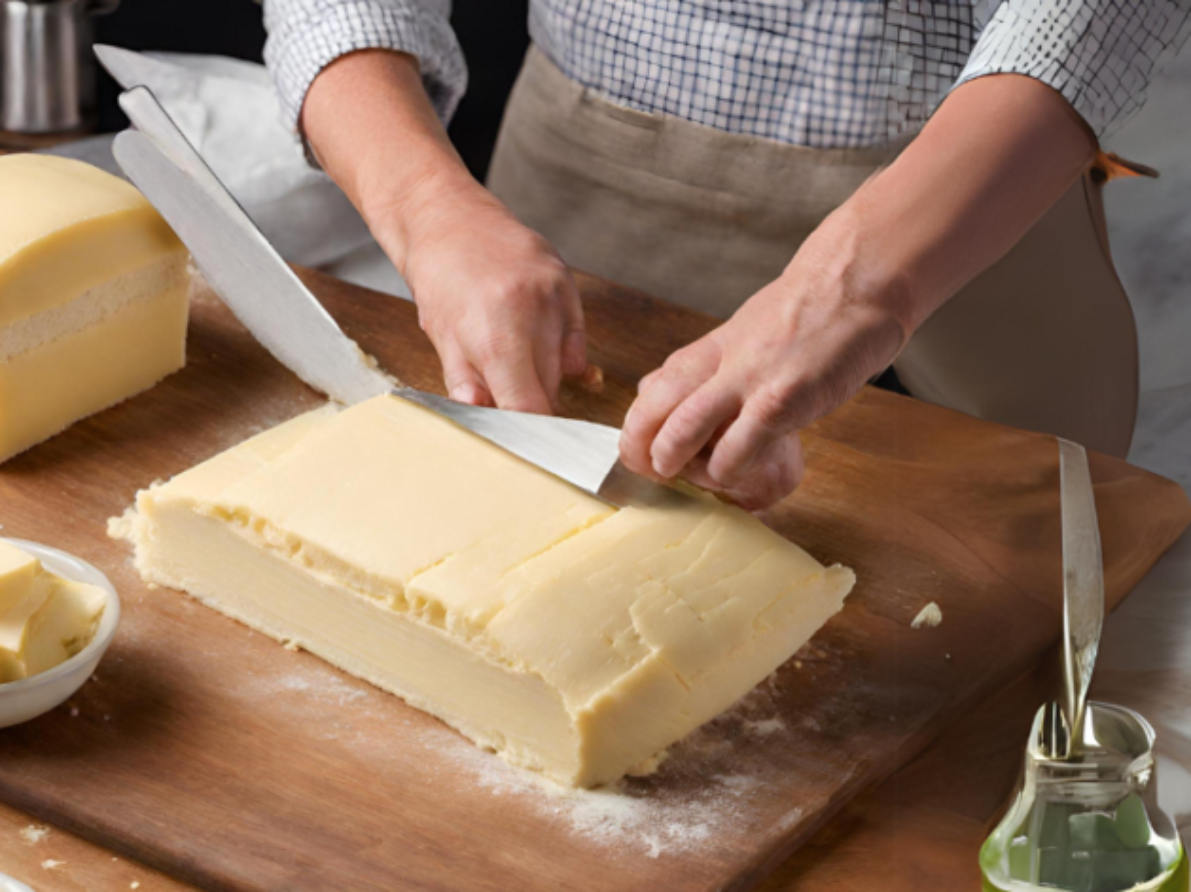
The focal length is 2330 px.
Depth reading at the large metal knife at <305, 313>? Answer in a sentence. The distance from the camera to the large metal knife at <305, 313> is 107.1 cm.
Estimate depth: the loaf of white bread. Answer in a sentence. The estimated depth of the loaf of white bread from the camera is 100.4 cm.
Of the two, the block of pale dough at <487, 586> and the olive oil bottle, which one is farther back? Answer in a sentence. Out of the block of pale dough at <487, 586> and the olive oil bottle, the one further from the camera is the block of pale dough.
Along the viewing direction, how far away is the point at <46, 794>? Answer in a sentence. Relative to the camera, the point at <46, 794> sits at a depth of 84.0 cm.
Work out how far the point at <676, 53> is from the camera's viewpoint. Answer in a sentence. The distance between the lens and the point at <676, 53> is 111.6 cm.
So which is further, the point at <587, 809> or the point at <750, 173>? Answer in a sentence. In this photo, of the point at <587, 809> and the point at <750, 173>, the more distant one is the point at <750, 173>.
